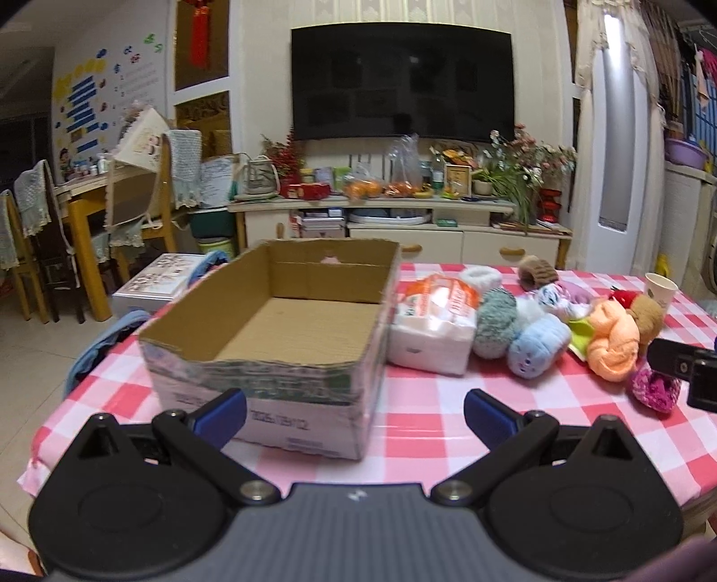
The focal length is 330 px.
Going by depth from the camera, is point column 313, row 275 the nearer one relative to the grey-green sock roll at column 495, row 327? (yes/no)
No
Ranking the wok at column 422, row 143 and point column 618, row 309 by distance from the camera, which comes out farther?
No wok visible
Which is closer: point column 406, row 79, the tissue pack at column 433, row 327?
tissue pack at column 433, row 327
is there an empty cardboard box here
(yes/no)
Yes
